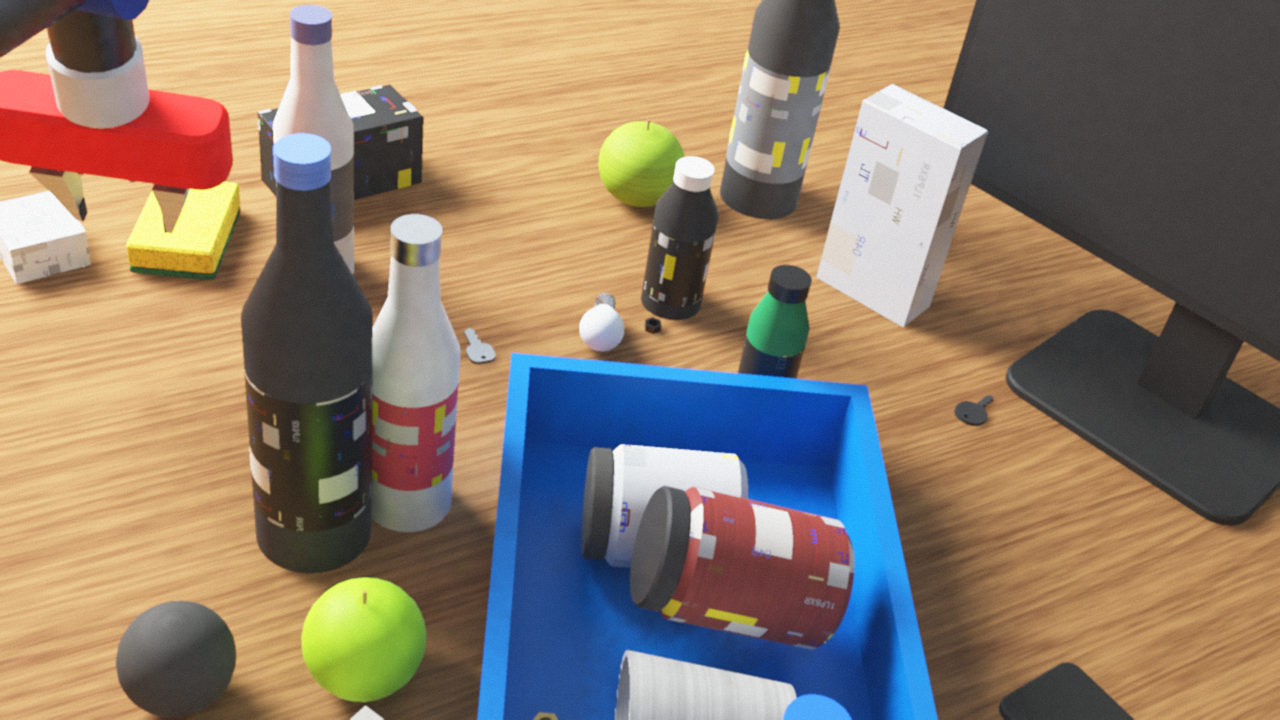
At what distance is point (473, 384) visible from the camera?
106.9 cm

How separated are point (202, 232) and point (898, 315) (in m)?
0.587

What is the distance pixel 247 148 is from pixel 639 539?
0.628m

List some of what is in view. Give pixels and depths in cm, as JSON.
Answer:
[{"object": "key", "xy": [973, 411], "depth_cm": 111.7}, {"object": "bottle", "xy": [681, 243], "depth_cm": 111.3}]

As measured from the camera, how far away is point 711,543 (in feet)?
2.665

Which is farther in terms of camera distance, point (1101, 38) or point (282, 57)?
point (282, 57)

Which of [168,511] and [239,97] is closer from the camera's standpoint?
[168,511]

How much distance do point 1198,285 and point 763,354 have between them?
354mm

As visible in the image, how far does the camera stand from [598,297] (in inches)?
44.73

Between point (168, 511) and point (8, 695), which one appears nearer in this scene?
point (8, 695)

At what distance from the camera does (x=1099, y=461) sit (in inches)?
43.10

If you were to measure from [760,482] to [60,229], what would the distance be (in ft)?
1.923

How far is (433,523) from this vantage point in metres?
0.950

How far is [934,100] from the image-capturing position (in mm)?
1526

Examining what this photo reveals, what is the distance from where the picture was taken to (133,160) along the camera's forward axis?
91.6 centimetres

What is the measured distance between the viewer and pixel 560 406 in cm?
100.2

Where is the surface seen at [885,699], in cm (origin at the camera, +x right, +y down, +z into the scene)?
(15.0, 20.8, 84.6)

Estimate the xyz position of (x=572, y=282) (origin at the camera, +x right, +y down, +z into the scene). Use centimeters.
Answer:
(-5.8, -6.6, 118.5)
